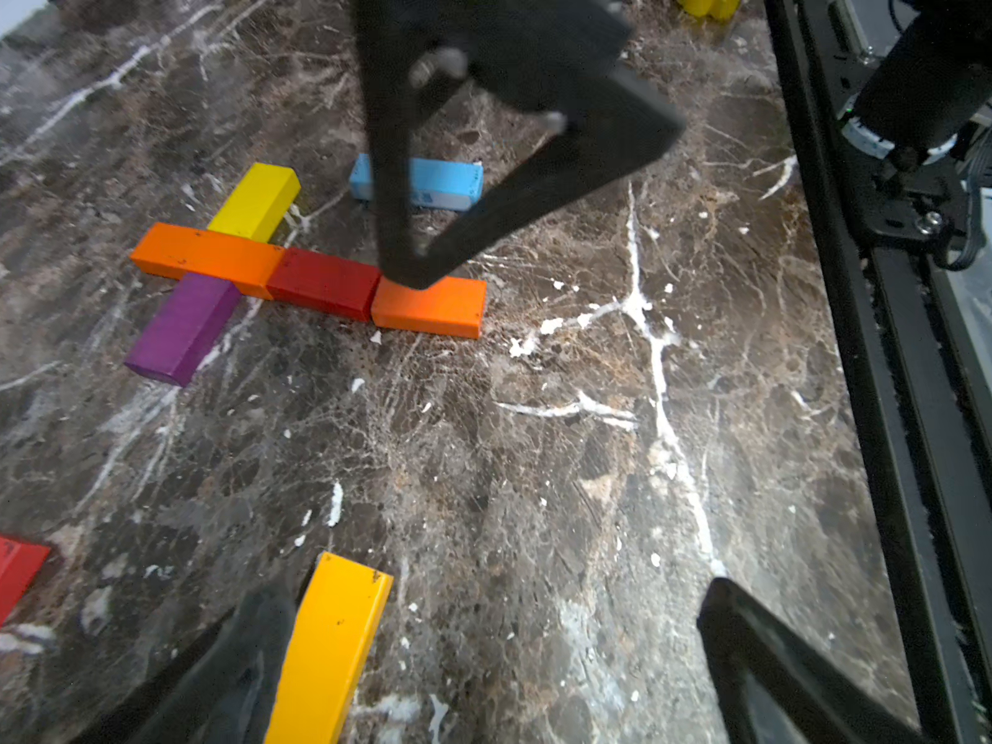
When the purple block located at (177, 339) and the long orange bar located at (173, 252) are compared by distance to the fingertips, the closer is the purple block.
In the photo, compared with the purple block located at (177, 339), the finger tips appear lower.
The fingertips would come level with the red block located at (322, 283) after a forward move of 6.6 in.
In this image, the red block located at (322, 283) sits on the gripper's left.
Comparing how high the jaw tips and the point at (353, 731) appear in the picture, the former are higher.
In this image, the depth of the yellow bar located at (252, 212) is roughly 10.4 in.
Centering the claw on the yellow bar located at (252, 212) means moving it 5.8 in left and 1.8 in up.
